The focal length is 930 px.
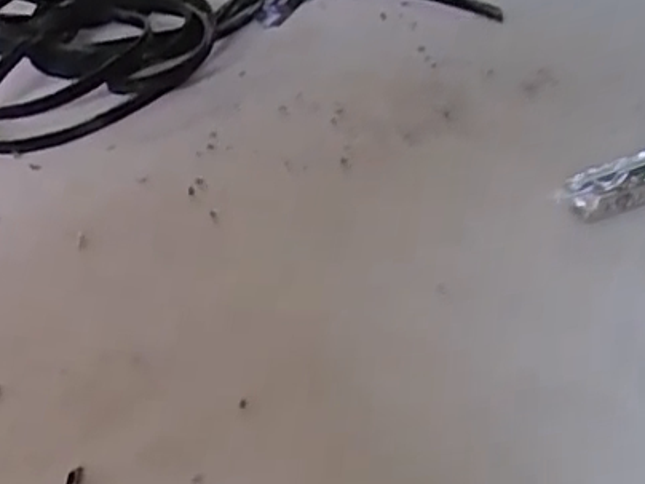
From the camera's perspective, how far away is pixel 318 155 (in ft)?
3.261

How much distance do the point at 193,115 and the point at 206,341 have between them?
452 millimetres

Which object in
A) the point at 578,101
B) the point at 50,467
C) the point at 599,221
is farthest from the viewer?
the point at 578,101

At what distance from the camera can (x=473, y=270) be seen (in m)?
0.789

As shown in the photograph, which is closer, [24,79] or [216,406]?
[216,406]

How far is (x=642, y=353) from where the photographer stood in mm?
652

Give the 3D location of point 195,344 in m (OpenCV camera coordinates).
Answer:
(-0.099, 0.080, 0.728)

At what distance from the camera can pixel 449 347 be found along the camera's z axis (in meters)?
0.690

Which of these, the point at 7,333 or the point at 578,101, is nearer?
the point at 7,333

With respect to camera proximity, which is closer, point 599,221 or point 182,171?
point 599,221

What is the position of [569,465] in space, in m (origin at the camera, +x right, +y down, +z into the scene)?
(0.158, 0.143, 0.594)

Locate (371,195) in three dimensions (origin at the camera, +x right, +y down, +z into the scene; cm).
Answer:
(4.9, -4.7, 93.4)

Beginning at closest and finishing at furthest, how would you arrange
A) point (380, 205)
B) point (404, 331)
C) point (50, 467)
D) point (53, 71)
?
point (50, 467)
point (404, 331)
point (380, 205)
point (53, 71)

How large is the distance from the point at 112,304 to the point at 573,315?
375mm

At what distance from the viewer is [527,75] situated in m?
1.087

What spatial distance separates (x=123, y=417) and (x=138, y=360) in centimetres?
6.4

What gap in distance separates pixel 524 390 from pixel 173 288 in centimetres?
30.7

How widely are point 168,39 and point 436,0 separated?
0.387 metres

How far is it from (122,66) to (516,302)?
0.679 m

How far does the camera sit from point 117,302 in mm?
781

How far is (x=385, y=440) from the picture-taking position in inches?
24.90

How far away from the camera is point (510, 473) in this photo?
0.599 m

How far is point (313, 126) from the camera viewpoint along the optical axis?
108.3 centimetres
